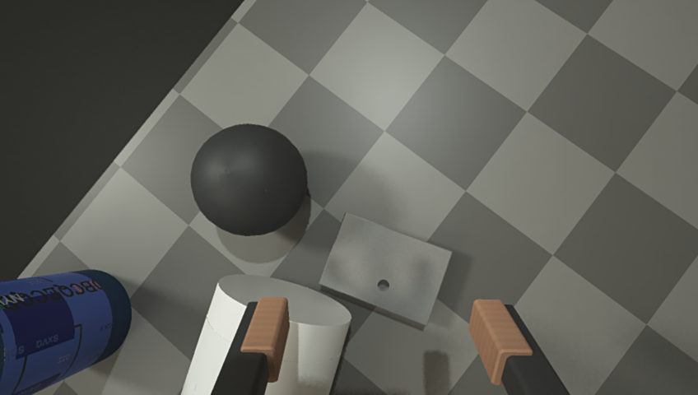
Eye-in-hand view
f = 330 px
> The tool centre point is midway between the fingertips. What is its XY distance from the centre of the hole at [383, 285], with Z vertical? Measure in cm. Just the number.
0.5
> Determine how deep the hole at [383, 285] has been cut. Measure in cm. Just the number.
0.8
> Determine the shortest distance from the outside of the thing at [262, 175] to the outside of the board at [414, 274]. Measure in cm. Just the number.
2.4
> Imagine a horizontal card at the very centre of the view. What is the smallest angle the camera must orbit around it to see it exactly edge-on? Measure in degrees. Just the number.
83
